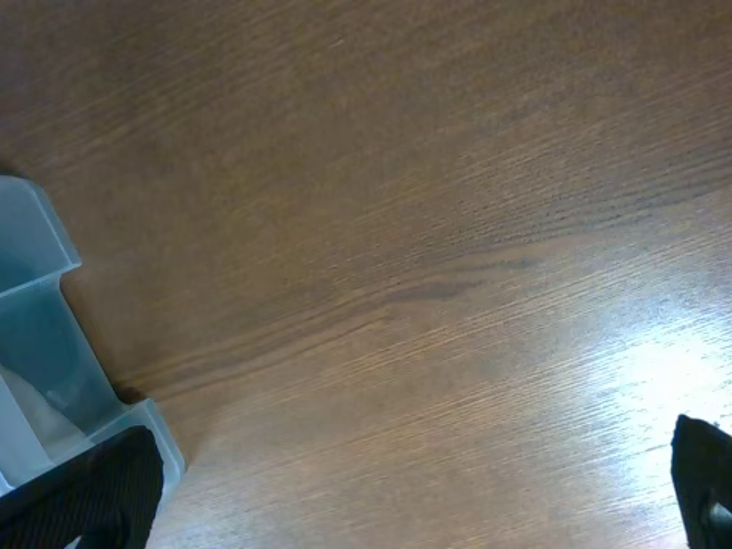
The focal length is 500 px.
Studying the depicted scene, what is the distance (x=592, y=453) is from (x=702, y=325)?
0.363 feet

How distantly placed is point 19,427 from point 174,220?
0.472ft

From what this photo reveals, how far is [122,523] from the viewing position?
8.6 centimetres

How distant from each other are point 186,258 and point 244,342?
0.068m

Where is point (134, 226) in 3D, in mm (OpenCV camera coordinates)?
(-152, -32, 334)

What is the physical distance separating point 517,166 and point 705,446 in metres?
0.239

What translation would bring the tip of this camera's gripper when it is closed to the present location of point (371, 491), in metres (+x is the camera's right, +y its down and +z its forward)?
(-0.001, 0.120, 0.257)

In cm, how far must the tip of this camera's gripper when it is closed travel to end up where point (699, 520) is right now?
5.5

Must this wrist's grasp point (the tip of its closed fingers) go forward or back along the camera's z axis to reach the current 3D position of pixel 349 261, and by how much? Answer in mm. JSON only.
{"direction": "forward", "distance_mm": 227}

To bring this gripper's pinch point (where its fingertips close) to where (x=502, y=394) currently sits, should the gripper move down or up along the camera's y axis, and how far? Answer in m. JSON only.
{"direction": "down", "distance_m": 0.046}

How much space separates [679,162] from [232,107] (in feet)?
0.903

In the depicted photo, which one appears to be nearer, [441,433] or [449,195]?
[449,195]

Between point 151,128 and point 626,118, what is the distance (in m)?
0.293

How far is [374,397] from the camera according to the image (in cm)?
33.8

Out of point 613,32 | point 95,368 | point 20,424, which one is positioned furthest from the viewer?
point 95,368

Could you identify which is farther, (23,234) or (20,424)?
(23,234)

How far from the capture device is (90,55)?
31.6 cm

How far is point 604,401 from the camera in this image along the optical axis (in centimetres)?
31.9

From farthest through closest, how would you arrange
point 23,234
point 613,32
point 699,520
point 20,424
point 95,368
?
point 95,368 > point 23,234 > point 613,32 > point 20,424 > point 699,520

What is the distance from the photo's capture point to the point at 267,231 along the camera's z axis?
0.324 metres

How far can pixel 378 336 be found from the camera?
0.329 m

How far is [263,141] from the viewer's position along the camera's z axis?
313 mm

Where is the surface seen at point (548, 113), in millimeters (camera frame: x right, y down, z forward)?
(110, -97, 290)

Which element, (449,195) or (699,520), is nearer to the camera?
(699,520)

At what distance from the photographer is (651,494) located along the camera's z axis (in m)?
0.327

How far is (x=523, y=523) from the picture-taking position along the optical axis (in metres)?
0.343

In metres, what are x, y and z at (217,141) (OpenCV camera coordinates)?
(-0.093, -0.084, 0.317)
